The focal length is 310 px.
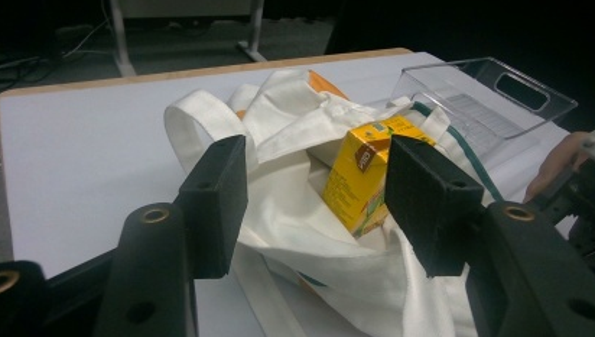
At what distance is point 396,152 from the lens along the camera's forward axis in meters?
0.101

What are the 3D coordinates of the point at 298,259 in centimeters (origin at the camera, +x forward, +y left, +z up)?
(19.6, 0.0, -5.7)

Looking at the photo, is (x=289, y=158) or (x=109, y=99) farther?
(x=109, y=99)

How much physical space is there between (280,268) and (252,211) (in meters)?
0.053

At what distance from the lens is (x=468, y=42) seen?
1.157 m

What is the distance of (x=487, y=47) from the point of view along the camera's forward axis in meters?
1.093

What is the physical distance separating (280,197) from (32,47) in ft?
5.857

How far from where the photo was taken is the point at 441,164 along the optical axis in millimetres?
85

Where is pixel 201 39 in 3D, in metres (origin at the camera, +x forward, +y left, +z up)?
(2.052, 0.630, 0.844)

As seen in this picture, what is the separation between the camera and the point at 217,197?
0.075m

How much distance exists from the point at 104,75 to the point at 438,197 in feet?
6.017

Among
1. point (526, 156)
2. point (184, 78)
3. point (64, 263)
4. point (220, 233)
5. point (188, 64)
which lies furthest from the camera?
point (188, 64)

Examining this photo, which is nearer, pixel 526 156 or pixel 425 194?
pixel 425 194

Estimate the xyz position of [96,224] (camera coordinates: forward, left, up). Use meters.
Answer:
(0.249, 0.161, -0.045)

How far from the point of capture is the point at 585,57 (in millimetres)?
845

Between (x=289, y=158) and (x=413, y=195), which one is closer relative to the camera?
(x=413, y=195)

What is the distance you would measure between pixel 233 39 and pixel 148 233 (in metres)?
2.320

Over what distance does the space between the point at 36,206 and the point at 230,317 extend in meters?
0.181

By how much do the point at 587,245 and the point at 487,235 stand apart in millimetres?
217

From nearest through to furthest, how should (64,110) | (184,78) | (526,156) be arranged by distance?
(64,110) → (184,78) → (526,156)

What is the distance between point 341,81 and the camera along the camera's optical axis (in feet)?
1.751

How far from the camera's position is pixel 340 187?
9.91 inches

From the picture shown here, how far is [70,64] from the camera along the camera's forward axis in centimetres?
155.1
